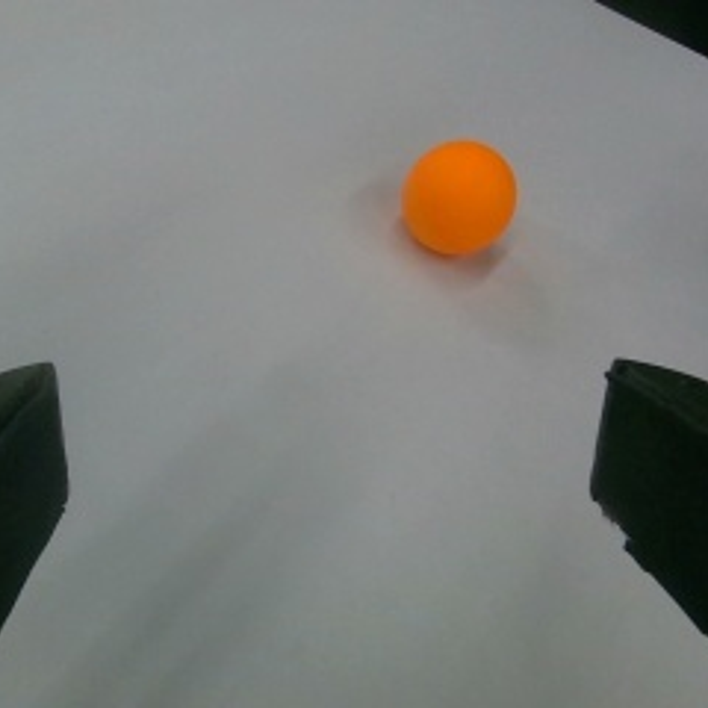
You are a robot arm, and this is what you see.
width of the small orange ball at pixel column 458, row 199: 4 cm.
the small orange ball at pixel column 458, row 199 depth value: 21 cm.
